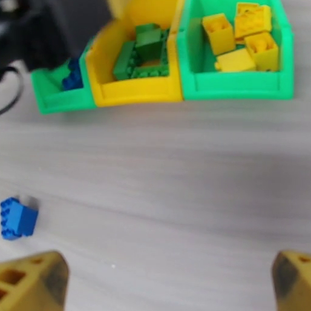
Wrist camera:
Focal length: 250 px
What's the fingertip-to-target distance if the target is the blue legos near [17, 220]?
29.5 cm

